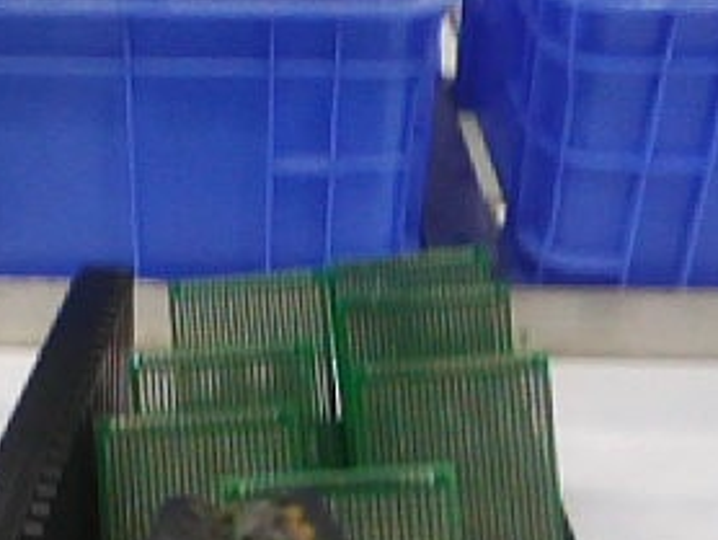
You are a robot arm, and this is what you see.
Input: As seen in the photo, which lies farther from the camera: pixel (120, 42) or pixel (497, 37)?
Output: pixel (497, 37)
Input: Give me the range from the camera to pixel (45, 466). [centimetres] No need to be exact. Just the number.
Output: 34
Input: Give me the range from the camera to pixel (228, 288). [centimetres] No need to be exact. Just the number.
Output: 48
Input: pixel (251, 298) vs pixel (246, 40), which is further away
Output: pixel (246, 40)
Input: Estimate depth: pixel (76, 365). [centimetres] No need to be exact. Just the number.
Output: 40
Input: Give an estimate of the distance between pixel (228, 288) and pixel (120, 42). [centimetres] No need to be exact. Just the number.
Output: 14
